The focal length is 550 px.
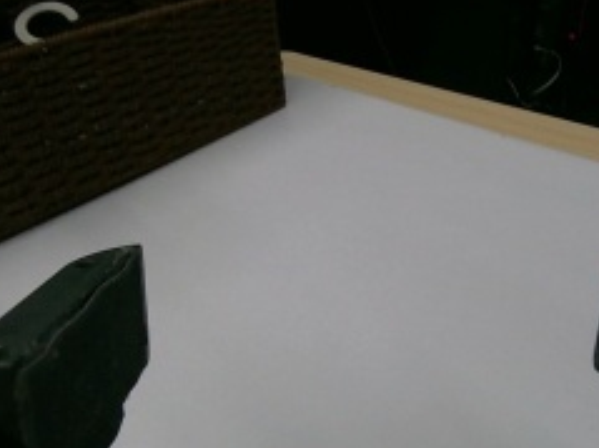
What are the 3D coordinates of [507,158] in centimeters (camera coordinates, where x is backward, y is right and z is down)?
(-42.4, 16.4, -5.1)

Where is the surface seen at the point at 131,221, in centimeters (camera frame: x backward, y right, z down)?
(-41.7, -12.7, -0.2)

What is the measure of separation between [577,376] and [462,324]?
6.1 cm

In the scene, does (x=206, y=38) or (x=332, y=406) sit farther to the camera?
(x=206, y=38)

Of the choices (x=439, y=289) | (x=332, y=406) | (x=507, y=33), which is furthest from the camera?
(x=507, y=33)

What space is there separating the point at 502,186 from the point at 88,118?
1.027ft

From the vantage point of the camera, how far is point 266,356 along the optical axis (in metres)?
0.292

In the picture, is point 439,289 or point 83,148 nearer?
point 439,289

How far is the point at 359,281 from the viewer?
0.330m

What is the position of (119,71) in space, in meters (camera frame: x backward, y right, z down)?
(-0.422, -0.138, -0.117)

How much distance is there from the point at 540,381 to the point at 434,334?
0.057m

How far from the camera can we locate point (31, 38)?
58.5cm

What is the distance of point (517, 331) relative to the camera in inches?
11.16

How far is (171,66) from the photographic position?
0.453 metres

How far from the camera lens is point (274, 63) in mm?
529

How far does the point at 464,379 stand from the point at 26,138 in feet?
1.090

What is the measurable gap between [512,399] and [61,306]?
23.2cm

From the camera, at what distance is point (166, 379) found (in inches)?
11.32

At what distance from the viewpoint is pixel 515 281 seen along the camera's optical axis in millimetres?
313

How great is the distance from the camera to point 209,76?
1.581 feet

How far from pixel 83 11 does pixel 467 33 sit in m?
1.180

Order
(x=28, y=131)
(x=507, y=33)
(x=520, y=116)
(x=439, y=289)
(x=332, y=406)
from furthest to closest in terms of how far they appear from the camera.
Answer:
(x=507, y=33) > (x=520, y=116) > (x=28, y=131) > (x=439, y=289) > (x=332, y=406)

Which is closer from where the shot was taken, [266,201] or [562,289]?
[562,289]
